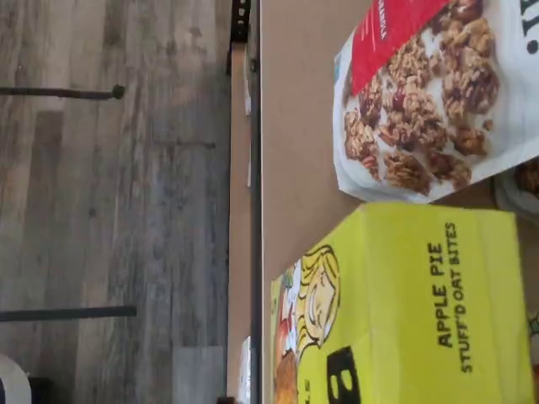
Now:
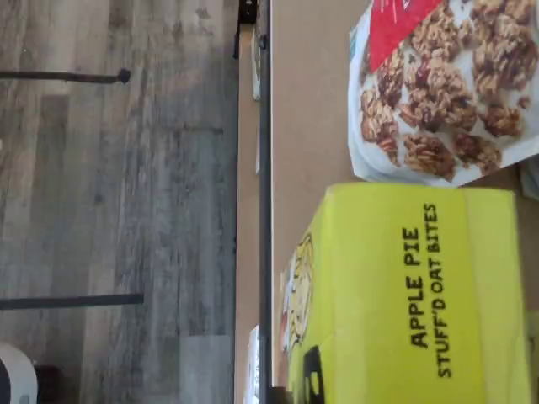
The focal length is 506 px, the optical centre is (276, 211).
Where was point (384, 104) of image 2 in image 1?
[365, 125]
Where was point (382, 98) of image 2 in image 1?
[363, 120]
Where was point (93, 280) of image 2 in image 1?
[86, 293]
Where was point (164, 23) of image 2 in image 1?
[158, 42]
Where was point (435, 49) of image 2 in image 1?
[409, 76]
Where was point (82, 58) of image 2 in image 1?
[77, 75]
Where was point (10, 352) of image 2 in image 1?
[6, 364]
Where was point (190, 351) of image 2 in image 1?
[183, 363]
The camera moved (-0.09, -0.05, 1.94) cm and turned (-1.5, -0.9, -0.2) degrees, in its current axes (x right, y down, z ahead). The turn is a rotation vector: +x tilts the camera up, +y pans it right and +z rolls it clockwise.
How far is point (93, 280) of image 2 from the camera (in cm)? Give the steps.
Same point in image 1: (86, 293)
Lens distortion: small
Corrected for the turn = (86, 293) rotated by (1.5, 0.9, 0.2) degrees = (95, 278)
Disparity in x = 95 - 93 = 2 px, too small to triangulate
Depth ≈ 96.7 cm
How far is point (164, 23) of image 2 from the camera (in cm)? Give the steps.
Same point in image 1: (158, 42)
Lens distortion: small
Corrected for the turn = (158, 42) rotated by (1.5, 0.9, 0.2) degrees = (166, 27)
Disparity in y = 27 - 23 = 4 px, too small to triangulate
Depth ≈ 114.3 cm
